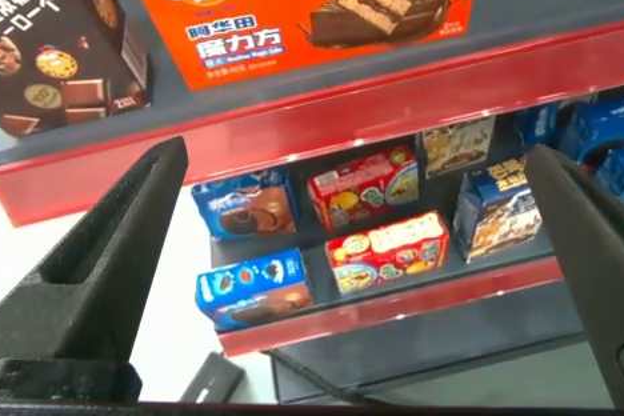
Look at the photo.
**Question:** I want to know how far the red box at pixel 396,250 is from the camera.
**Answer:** ~549 mm

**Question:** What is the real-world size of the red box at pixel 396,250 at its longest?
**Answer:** ~153 mm

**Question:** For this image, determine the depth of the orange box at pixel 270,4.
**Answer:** ~226 mm

